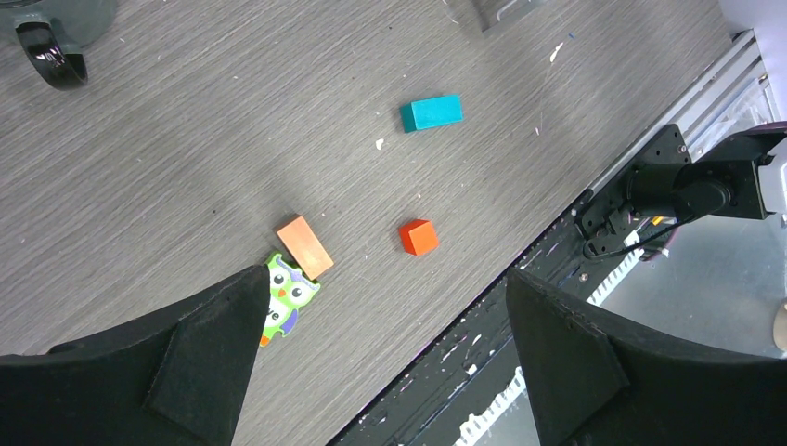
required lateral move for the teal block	right
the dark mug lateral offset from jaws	190 millimeters left
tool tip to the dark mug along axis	150 millimeters
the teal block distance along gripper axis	227 millimeters
